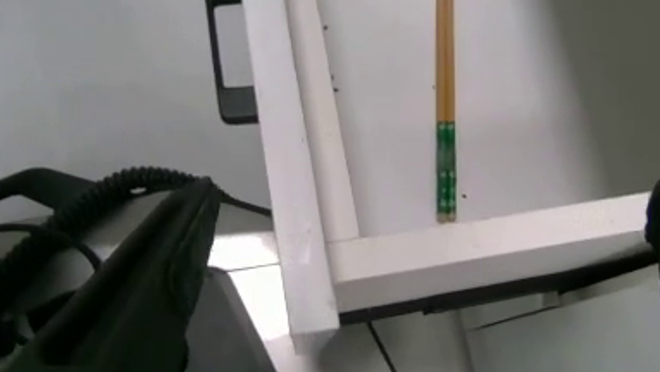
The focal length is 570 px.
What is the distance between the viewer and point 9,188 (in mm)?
556

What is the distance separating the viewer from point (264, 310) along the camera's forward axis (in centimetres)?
49.2

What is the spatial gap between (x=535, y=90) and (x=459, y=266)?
222mm

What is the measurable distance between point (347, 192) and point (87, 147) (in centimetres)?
63.5

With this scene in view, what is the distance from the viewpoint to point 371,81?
0.41 metres

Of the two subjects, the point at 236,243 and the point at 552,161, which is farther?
the point at 236,243

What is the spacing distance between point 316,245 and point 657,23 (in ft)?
1.26

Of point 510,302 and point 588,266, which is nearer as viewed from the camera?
point 588,266

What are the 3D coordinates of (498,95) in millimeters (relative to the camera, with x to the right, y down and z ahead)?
(126, -68, 410)

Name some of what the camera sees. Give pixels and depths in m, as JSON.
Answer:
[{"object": "chopsticks", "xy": [445, 73], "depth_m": 0.410}]

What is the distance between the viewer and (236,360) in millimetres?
483

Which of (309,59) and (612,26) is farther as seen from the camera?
(612,26)

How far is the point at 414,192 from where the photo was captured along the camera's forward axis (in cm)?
38.7

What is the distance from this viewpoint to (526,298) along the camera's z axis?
432 mm

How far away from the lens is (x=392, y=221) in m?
0.38

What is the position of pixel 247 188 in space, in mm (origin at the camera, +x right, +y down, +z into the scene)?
(-113, 5, 780)

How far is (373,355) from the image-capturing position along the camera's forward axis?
47.1 cm

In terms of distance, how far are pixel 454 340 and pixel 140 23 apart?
62.6 cm
